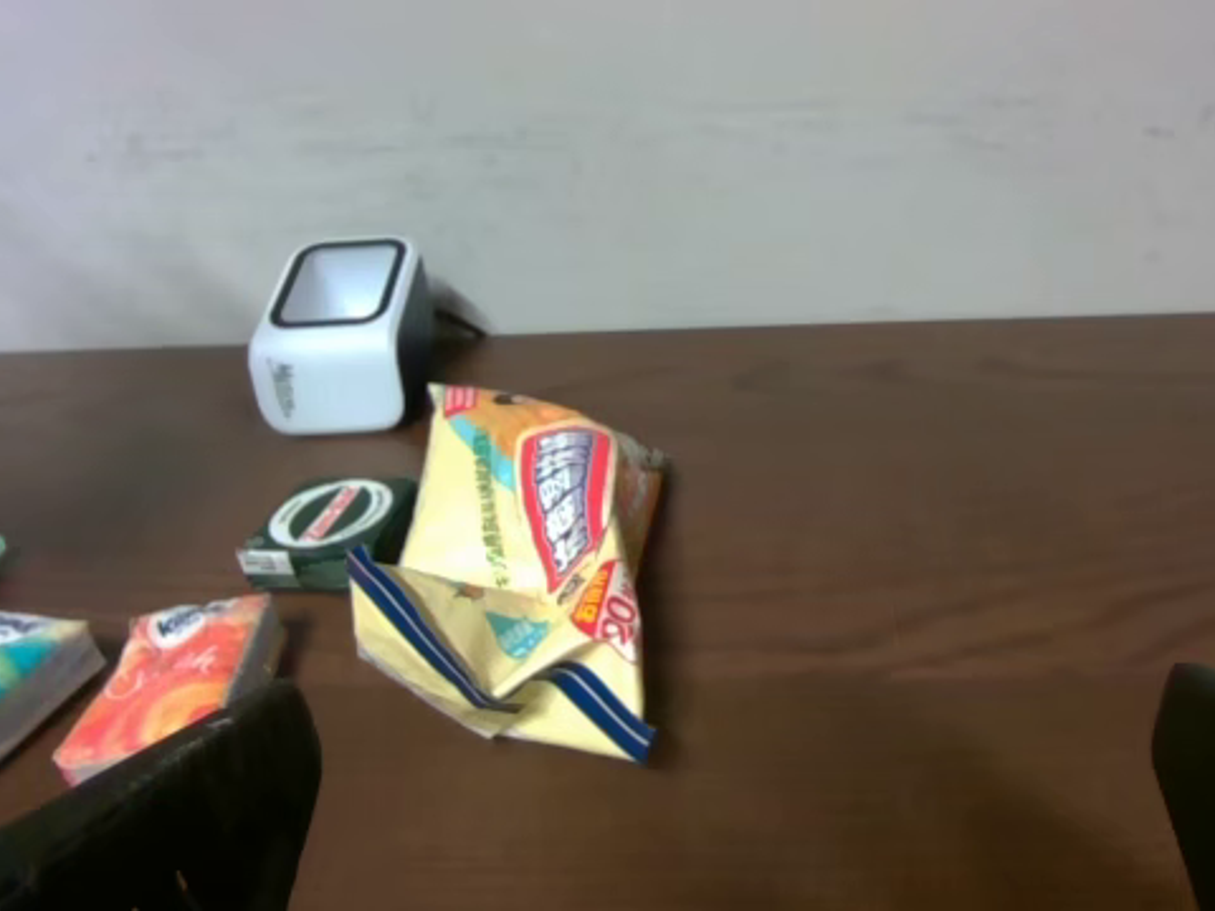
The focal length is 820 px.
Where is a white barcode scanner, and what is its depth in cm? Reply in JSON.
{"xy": [337, 355], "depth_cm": 47.1}
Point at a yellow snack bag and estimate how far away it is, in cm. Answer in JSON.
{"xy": [494, 623], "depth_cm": 28.4}
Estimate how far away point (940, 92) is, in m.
0.530
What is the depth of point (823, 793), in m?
0.274
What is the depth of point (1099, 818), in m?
0.261
